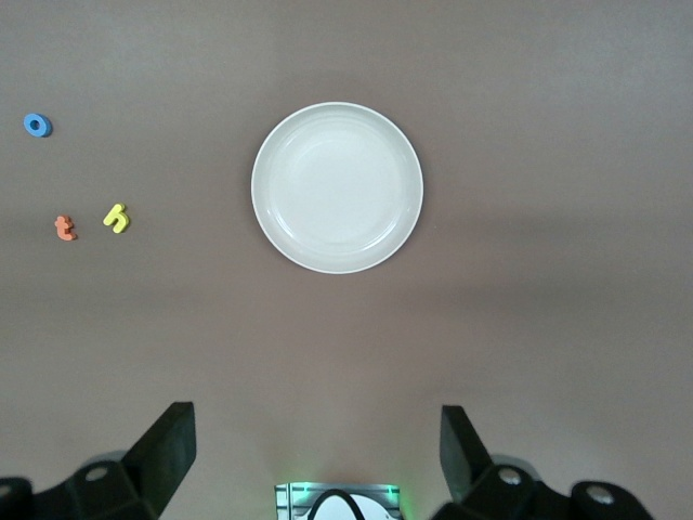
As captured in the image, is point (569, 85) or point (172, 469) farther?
point (569, 85)

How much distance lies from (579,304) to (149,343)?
58.9 cm

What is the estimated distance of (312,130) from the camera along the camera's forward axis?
0.478 meters

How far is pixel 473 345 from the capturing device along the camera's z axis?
0.576 metres

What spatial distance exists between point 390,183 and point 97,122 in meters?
0.350

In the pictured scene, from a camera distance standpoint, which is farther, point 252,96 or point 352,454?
point 352,454

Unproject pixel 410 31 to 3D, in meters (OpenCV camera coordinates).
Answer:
(0.067, -0.250, 0.453)

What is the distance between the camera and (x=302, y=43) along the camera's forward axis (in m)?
0.457

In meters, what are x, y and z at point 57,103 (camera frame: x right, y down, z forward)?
(-0.336, -0.182, 0.478)

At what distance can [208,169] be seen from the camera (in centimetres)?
50.2

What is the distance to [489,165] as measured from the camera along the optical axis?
0.498 metres

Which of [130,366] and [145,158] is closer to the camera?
[145,158]

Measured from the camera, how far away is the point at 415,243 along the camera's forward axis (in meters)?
0.529

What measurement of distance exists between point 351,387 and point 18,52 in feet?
1.870

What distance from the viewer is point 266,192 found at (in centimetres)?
49.7

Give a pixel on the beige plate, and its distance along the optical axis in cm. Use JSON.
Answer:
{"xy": [336, 187], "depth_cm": 50.3}

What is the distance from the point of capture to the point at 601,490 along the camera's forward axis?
9.6 cm

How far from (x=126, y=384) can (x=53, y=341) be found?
114 mm
